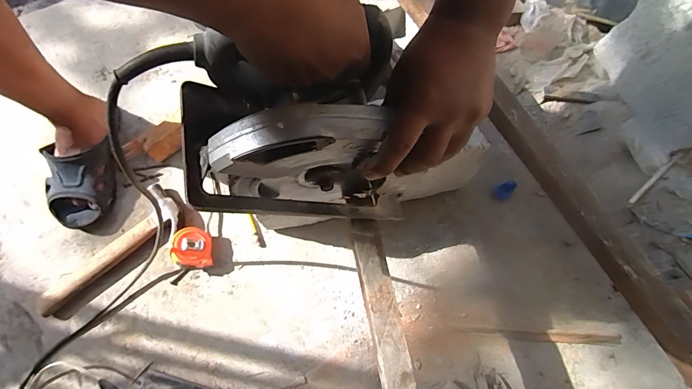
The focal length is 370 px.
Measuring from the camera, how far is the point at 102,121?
2.352 feet

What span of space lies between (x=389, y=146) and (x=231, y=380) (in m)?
0.523

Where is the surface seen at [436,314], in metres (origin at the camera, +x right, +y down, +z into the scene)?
(0.163, 0.216, 0.659)

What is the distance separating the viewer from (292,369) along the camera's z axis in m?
0.626

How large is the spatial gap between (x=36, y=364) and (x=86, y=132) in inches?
16.12

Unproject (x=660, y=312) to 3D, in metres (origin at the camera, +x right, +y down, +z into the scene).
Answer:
(0.438, 0.164, 0.509)

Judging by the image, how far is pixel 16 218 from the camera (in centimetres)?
69.3

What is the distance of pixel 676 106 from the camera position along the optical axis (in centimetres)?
66.8

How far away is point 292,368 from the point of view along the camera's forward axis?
62.7 centimetres

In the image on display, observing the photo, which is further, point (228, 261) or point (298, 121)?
point (228, 261)

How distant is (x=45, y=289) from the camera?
66.0cm

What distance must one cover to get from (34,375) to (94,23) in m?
0.754

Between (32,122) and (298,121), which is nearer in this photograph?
(298,121)

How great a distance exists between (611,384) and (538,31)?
28.22 inches

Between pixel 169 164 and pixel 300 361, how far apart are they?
45.3 centimetres

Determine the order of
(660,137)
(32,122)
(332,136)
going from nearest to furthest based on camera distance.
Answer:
(332,136), (660,137), (32,122)

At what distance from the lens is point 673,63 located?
0.654 meters

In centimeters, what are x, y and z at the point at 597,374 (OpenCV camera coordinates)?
(43.6, 31.3, 63.5)

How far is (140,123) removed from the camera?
0.772 m

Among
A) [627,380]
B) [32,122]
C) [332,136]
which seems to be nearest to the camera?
[332,136]

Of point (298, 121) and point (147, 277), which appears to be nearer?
point (298, 121)

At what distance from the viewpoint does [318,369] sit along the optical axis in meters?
0.628

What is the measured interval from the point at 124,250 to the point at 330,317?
39.4 centimetres
